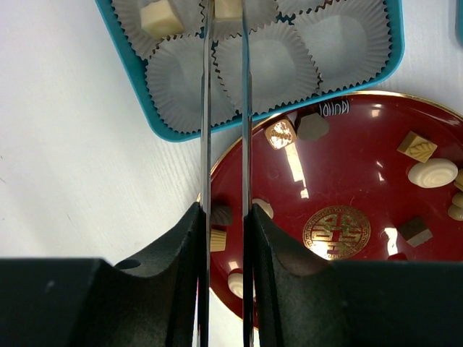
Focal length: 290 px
Input: What advance is still needed to bring the fingertips level with the gold emblem seen at (336, 231)? Round it.
Output: 6cm
Input: What's the fingertip-to-target distance if the target is the cream cube seen at (160, 17)? Round it.
Output: 16cm
Input: Looking at this photo, what's the depth of the teal box seen at (273, 72)? Round it.
Output: 24cm
Input: Estimate how far the teal box seen at (273, 72) sits to the left or right of the gripper tips. Round it.
Output: 4cm to the right
Input: Estimate how far the gold emblem seen at (336, 231) sits to the left or right of the gripper tips. Round it.
Output: 12cm to the right
